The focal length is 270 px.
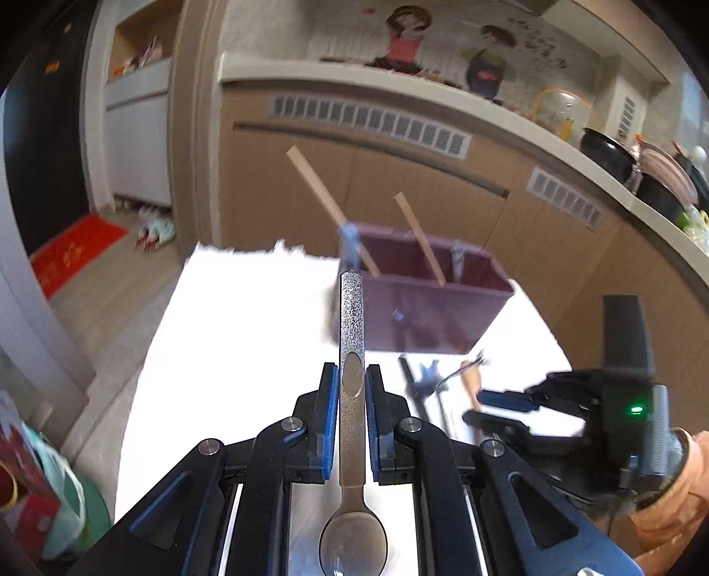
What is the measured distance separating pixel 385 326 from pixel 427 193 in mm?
579

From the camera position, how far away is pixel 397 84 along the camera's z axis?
521 millimetres

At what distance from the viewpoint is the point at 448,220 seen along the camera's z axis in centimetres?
74.1

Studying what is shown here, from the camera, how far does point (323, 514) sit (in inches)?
6.58

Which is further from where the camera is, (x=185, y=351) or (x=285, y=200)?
(x=285, y=200)

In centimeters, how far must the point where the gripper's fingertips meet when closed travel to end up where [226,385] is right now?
16.6

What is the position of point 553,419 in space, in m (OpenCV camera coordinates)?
(0.266, 0.157, 0.265)

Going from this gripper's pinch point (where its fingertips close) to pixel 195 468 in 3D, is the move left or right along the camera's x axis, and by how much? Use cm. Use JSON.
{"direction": "left", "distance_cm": 4.3}

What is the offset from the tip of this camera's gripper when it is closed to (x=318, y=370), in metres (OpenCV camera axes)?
(-0.035, 0.035, 0.140)

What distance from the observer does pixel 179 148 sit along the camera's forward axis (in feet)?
2.203

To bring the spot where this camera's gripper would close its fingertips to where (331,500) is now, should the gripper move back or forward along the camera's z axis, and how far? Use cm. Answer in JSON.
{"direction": "forward", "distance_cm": 4.7}

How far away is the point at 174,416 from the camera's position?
0.195 meters

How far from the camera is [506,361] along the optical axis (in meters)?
0.328

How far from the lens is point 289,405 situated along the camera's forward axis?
236mm

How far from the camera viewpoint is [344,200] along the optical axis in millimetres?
801

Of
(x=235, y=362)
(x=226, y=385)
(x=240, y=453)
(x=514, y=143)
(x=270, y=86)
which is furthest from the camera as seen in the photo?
(x=270, y=86)

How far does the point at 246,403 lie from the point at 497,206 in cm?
76.5

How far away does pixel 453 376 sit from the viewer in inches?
11.64

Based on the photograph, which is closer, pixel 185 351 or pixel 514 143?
pixel 185 351

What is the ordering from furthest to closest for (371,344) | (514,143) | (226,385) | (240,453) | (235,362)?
(514,143) > (371,344) > (235,362) > (226,385) > (240,453)

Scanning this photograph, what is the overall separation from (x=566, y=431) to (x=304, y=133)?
0.915 meters

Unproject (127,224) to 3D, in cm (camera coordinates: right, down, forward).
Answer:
(-142.8, -48.9, 123.5)

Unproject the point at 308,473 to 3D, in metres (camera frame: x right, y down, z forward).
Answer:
(-0.013, 0.050, 0.067)

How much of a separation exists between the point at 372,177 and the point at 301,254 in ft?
1.476

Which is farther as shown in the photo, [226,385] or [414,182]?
[414,182]

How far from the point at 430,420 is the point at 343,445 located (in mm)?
178

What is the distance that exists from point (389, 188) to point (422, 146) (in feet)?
0.518
